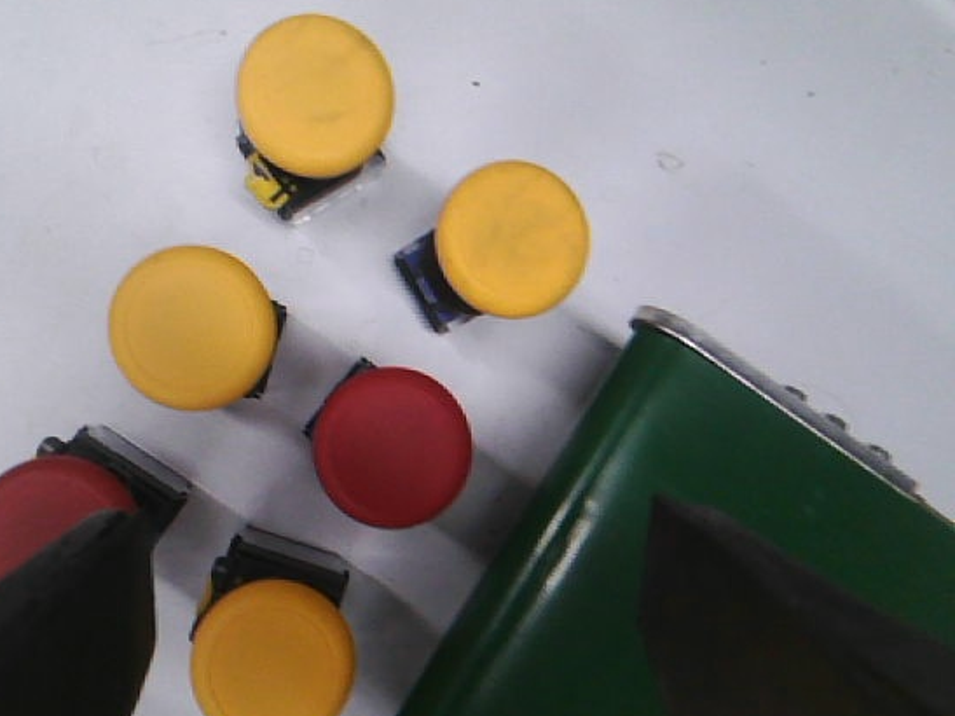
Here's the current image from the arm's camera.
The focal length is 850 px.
Query: Would nudging the camera leftward bring the yellow button @ <313, 75> closer to the middle of the view?
[A] yes [B] no
Result: A
Query: If y coordinates were measured upward from the bottom edge of the photo, which of the yellow button @ <313, 75> or the red button @ <393, 449> would have the smaller y?
[A] the red button [B] the yellow button
Result: A
